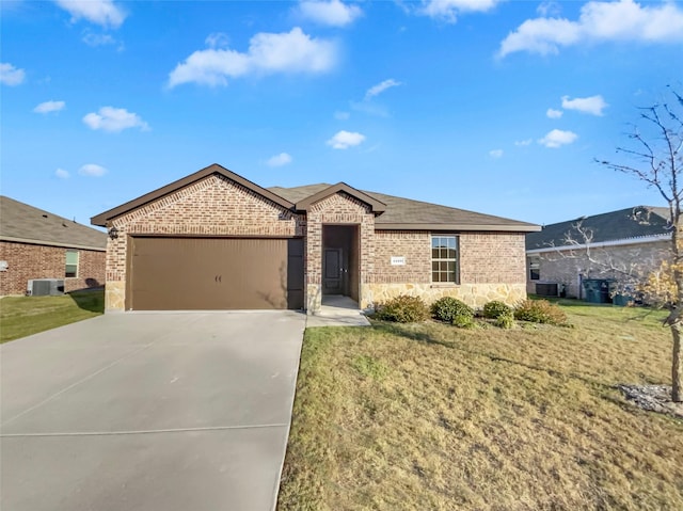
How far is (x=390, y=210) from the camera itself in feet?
39.7

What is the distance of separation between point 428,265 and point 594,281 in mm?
9778

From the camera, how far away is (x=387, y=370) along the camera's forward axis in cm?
496

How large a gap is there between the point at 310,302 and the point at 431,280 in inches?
176

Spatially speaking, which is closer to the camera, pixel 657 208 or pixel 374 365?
pixel 374 365

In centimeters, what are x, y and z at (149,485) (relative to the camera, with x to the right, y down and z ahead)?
(-160, 193, 252)

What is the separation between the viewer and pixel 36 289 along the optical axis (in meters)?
15.4

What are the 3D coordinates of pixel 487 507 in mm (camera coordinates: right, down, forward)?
(1140, 1970, 2352)

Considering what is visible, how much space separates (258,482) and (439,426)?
2022 mm

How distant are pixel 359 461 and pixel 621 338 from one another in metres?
8.04

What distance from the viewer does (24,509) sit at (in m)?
2.30

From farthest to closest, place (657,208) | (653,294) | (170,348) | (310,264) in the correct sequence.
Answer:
(657,208) > (310,264) > (170,348) > (653,294)

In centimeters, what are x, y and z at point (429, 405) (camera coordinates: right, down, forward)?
(113, 194, 387)

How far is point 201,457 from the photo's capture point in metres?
2.87

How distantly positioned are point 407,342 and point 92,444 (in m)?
5.26

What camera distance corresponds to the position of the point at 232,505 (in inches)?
91.8

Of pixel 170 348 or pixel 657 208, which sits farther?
pixel 657 208

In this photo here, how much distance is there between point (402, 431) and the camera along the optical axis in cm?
331

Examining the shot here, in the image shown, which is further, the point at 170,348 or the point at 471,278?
the point at 471,278

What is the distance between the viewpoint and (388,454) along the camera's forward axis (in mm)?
2928

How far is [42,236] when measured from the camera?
54.1ft

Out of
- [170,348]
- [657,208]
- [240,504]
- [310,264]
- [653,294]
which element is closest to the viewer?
[240,504]

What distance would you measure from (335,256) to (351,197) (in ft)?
17.4
